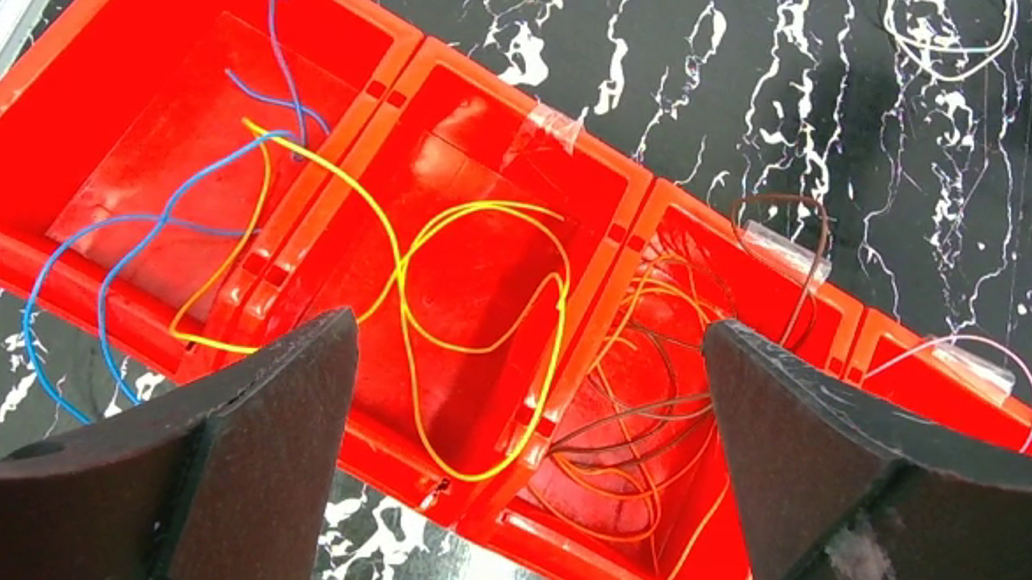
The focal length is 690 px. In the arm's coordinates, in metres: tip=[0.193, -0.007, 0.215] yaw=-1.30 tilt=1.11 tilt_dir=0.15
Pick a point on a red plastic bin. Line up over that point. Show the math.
Red plastic bin: at (122, 102)
Spot straight below the gripper: (442, 370)
Gap right in the image ≈ -0.157 m
Gap up in the image ≈ 0.118 m
Image right, in the arm's axes = (cos(yaw), sin(yaw)) = (cos(-1.30), sin(-1.30)) = (0.267, -0.964)
Image up, in the arm's axes = (-sin(yaw), cos(yaw)) = (0.964, 0.267)
Move = gap right · image right + gap up · image up = -0.157 · (0.267, -0.964) + 0.118 · (0.964, 0.267) = (0.072, 0.183) m
Target = tip + move = (0.193, -0.007) + (0.072, 0.183) = (0.265, 0.176) m
Length of the move = √(0.072² + 0.183²) = 0.197 m
Lined up before moving (within 0.02 m)? 0.197 ≥ 0.02, so no
